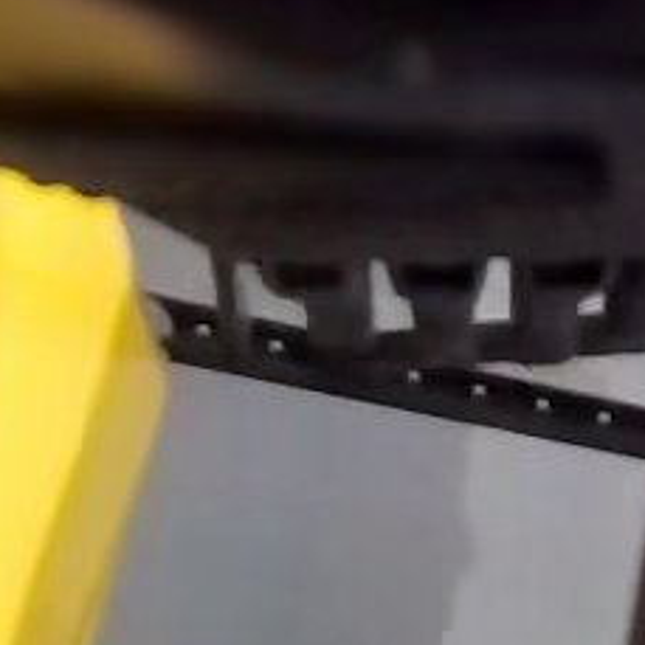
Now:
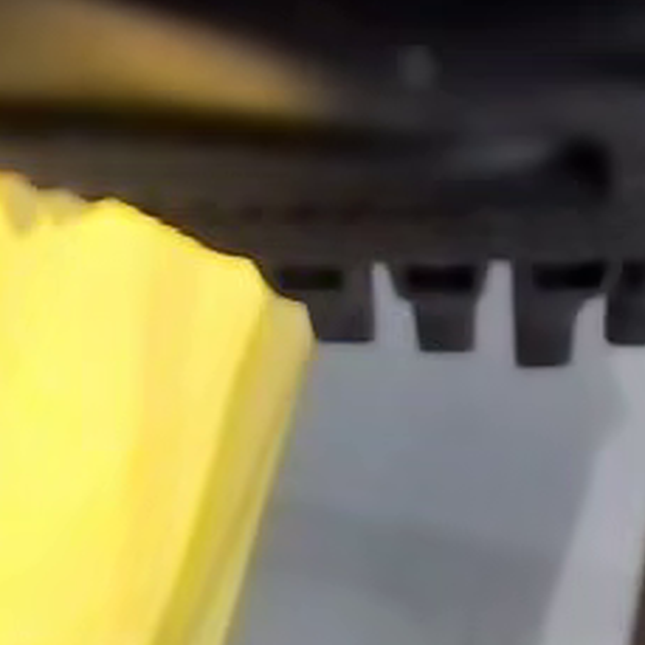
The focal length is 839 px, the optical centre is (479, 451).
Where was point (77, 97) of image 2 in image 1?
on the gripper
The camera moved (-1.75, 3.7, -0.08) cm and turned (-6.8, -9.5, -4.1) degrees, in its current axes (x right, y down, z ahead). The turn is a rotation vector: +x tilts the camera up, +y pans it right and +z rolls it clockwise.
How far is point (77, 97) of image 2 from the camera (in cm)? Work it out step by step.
Same point in image 1: it moves with the camera, so can't triangulate
Depth by eye ≈ 4.8 cm
